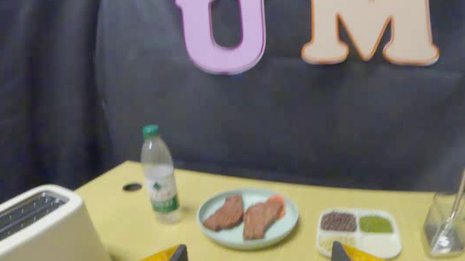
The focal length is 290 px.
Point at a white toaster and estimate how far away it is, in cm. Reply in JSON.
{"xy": [59, 258], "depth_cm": 28.2}
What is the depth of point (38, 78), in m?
0.716
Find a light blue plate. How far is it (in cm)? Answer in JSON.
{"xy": [231, 236], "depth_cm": 53.1}
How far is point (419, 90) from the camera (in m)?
0.646
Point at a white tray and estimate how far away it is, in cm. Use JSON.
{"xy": [382, 245], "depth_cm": 46.7}
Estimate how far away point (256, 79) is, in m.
0.772
